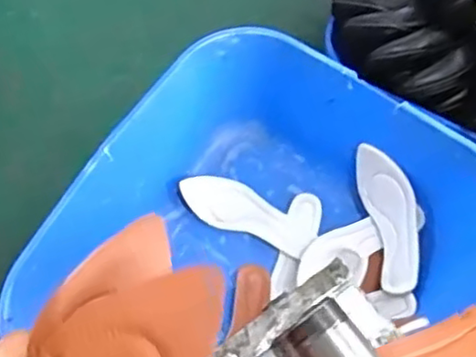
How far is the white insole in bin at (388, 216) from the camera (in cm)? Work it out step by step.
Opposite edges: (371, 145), (408, 293)
Real span ≈ 22.6 cm
Apparent span = √((408 - 371)² + (293 - 145)²) = 153 px
Focal length ≈ 640 px
Depth = focal length · real span / apparent span = 640 · 22.6 / 153 = 94.5 cm
